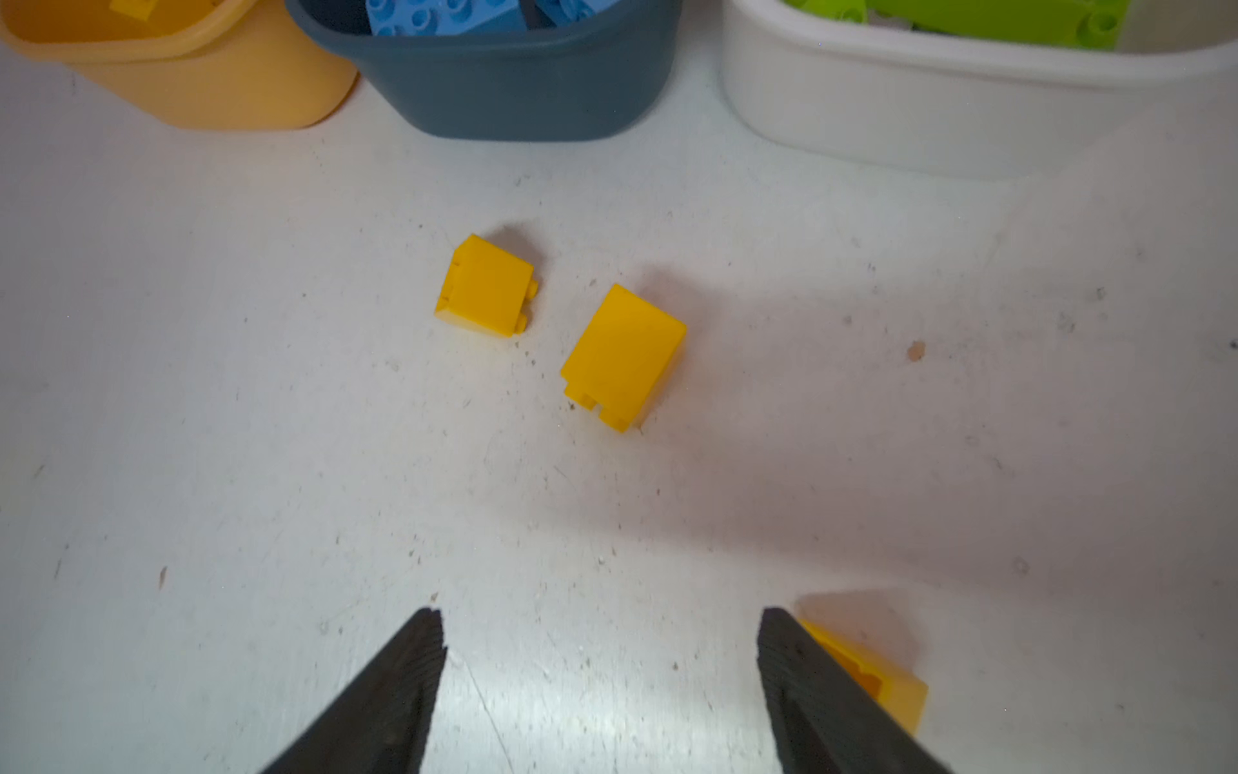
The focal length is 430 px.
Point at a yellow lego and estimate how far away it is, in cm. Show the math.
Pixel: (616, 366)
Edge pixels: (593, 407), (653, 306)
Size in pixels = √((653 − 593)² + (407 − 306)²) = 117 px
True size ≈ 4.0 cm
Distance = focal length × true size ÷ size in pixels = 430 × 4.0 ÷ 117 = 14.7 cm
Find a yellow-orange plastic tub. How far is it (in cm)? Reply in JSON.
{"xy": [213, 66], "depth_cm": 18.9}
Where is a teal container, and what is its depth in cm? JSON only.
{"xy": [561, 84], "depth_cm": 16.2}
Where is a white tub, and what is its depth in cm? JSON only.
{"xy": [935, 103], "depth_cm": 13.4}
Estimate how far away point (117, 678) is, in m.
0.21
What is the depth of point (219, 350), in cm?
22.9
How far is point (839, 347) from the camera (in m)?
0.17
